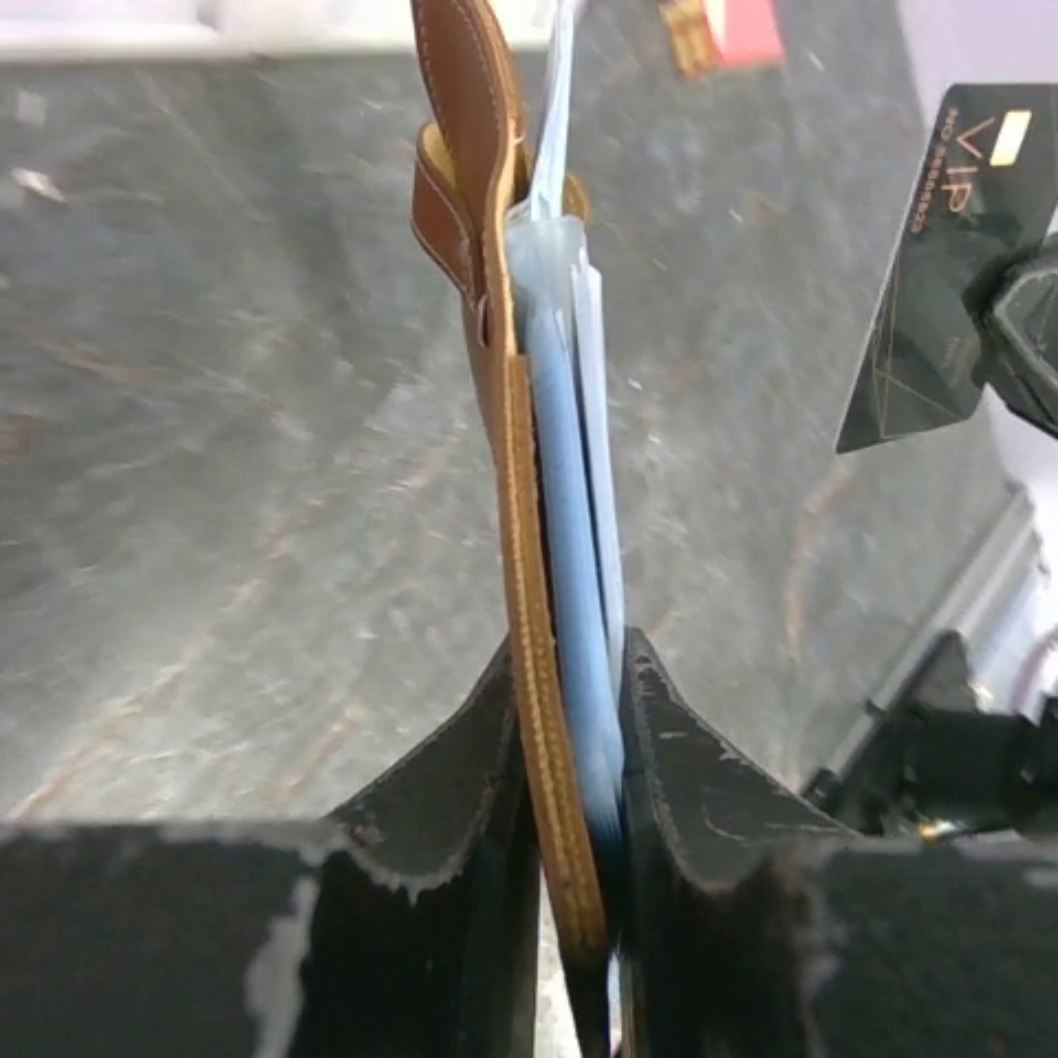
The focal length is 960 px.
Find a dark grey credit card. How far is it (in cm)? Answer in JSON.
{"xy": [1012, 126], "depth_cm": 20.1}
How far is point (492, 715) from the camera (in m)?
0.11
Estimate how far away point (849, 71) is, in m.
0.56
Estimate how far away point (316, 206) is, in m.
0.28
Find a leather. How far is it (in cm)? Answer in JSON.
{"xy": [468, 159], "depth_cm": 12.5}
